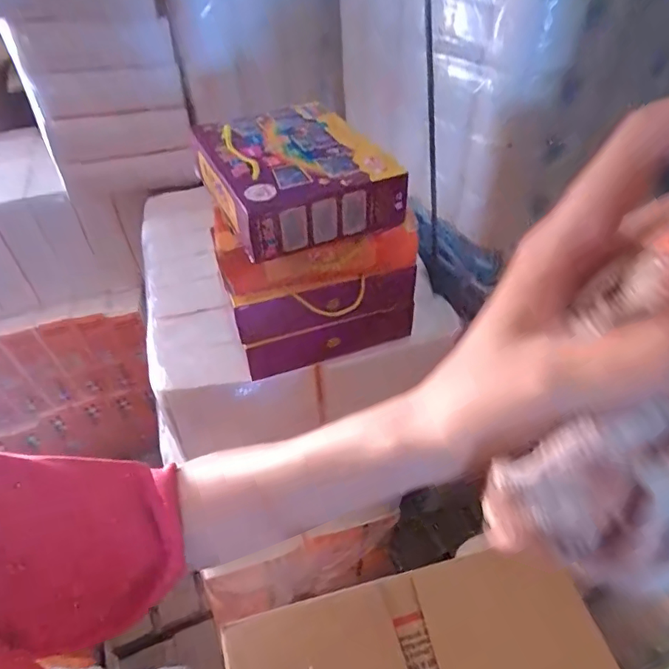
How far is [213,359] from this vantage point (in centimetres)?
76.5

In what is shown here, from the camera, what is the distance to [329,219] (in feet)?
1.908

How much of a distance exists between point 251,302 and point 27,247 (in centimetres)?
88.0

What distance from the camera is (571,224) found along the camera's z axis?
152 mm

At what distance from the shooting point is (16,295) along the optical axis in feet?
4.122

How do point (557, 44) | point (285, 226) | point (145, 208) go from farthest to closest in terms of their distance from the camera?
1. point (145, 208)
2. point (557, 44)
3. point (285, 226)

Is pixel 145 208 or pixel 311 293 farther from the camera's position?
pixel 145 208

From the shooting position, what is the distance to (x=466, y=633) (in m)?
0.592

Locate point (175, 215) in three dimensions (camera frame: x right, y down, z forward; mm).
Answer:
(-370, -277, 1199)

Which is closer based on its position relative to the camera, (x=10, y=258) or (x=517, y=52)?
(x=517, y=52)

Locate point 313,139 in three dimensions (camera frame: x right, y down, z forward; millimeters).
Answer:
(-27, -248, 655)

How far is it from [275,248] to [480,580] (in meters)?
0.455

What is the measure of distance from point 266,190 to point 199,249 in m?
0.445

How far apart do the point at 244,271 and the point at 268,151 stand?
15.2cm

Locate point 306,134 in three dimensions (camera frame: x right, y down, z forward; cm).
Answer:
(-3.6, -25.6, 66.2)

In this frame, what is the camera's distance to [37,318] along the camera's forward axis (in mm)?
1262

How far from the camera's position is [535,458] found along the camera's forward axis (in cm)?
14.1

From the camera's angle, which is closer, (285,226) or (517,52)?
(285,226)

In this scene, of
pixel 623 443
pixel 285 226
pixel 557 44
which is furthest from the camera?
pixel 557 44

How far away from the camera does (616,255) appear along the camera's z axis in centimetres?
14.3

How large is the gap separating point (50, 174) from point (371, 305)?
0.856 m

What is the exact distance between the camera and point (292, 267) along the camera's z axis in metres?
0.624

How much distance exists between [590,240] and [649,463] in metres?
0.063
